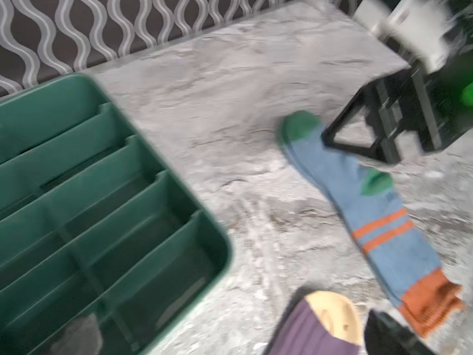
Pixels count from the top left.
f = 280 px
Q1. From the camera's view, to catch the sock at 359,188 before it topples sideways into the orange cuff, put the support on its right or left side?
A1. Right.

Q2. Which side of the sock at 359,188 is the inner side, facing the orange cuff, in the image, right or left?
A2. Right.

